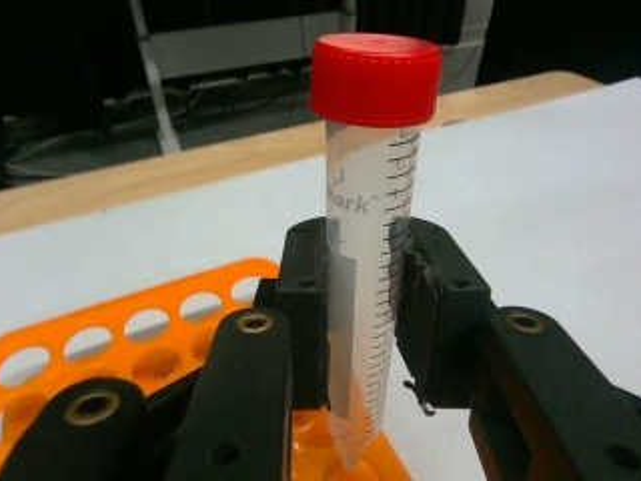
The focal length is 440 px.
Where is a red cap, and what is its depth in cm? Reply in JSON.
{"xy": [373, 71], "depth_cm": 5.8}
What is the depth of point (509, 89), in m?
0.54
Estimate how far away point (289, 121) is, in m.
1.82
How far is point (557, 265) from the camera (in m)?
0.27
